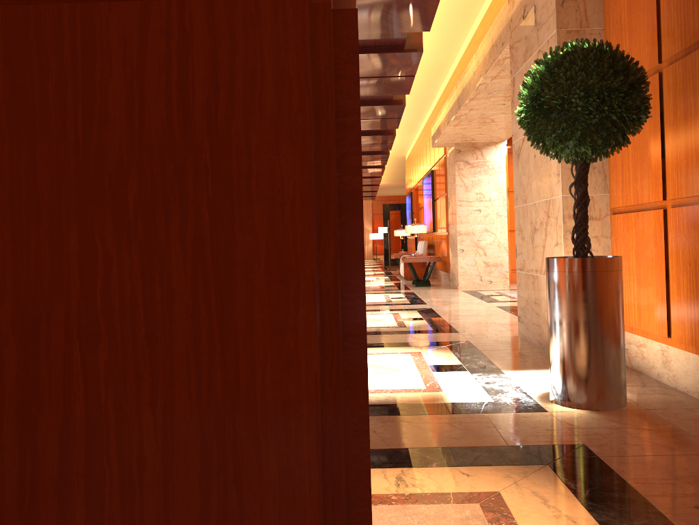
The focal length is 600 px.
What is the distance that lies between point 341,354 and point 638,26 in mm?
3922

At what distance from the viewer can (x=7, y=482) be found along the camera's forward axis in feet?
1.87

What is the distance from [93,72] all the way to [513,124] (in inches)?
213

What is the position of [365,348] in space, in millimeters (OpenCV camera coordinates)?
(16, 110, 601)

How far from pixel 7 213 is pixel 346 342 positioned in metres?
0.35

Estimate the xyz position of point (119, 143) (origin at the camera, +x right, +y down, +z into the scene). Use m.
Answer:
(-0.22, -0.09, 0.57)

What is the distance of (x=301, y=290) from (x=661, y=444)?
2.57 m

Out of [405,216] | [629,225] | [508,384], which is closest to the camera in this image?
[508,384]

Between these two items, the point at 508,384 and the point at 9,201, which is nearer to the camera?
the point at 9,201

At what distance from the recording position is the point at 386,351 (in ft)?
16.3

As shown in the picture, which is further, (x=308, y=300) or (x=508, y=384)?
(x=508, y=384)

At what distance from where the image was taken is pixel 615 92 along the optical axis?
9.86ft

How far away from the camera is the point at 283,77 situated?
1.86 ft

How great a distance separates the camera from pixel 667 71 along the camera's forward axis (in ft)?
11.3

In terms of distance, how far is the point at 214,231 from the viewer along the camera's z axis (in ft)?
1.86

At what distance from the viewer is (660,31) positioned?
3576mm

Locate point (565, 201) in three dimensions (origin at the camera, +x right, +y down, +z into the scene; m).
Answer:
(1.55, -0.26, 4.34)

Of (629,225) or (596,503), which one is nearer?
(596,503)

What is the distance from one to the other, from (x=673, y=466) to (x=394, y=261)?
72.2 feet

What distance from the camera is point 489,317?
702 cm

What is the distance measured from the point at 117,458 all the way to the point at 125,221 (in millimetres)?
222

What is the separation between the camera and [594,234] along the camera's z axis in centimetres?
433

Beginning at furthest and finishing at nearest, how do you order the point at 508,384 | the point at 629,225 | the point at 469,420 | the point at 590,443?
the point at 629,225 → the point at 508,384 → the point at 469,420 → the point at 590,443
